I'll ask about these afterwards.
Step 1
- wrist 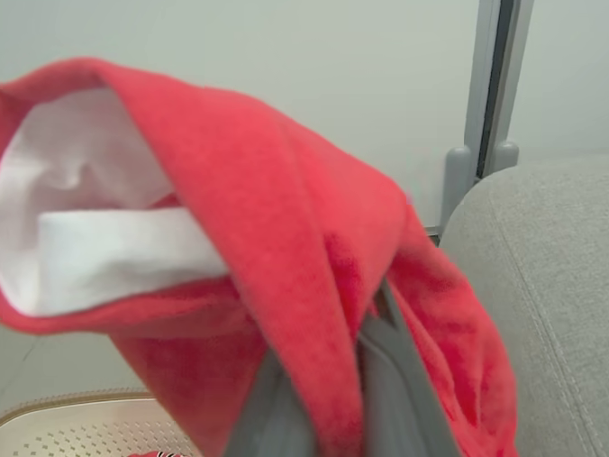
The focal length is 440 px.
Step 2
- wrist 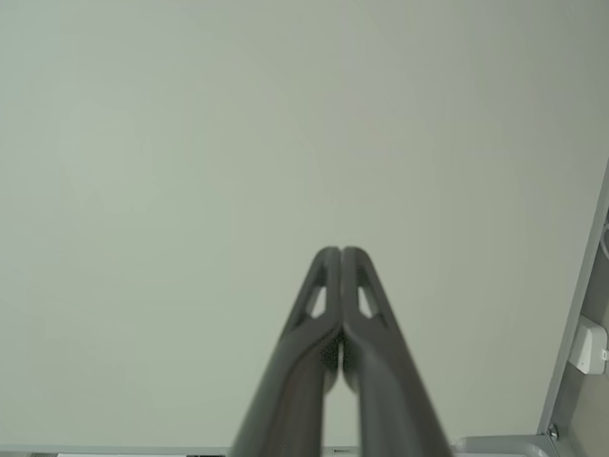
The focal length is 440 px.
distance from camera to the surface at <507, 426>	873 mm.
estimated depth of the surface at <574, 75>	590 mm.
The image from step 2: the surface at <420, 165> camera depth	658 mm.
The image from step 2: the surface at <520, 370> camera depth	809 mm.
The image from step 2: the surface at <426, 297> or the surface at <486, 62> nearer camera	The surface at <486, 62>.
